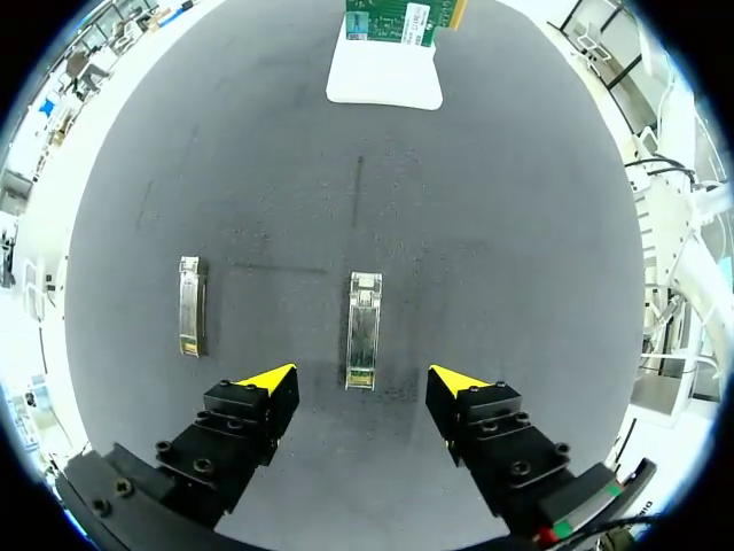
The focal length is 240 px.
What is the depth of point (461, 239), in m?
0.13
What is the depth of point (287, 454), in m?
0.11
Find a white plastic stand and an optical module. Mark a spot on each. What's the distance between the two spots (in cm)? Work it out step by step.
White plastic stand: pixel (384, 84), depth ≈ 12.9 cm
Optical module: pixel (364, 327), depth ≈ 11.5 cm
Difference in the image plane ≈ 16.1 cm
Depth difference = 12.9 - 11.5 = 1.4 cm
Straight-line distance = √(difference in the image plane² + depth difference²) = √(16.1² + 1.4²) = 16.2 cm
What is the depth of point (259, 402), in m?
0.07
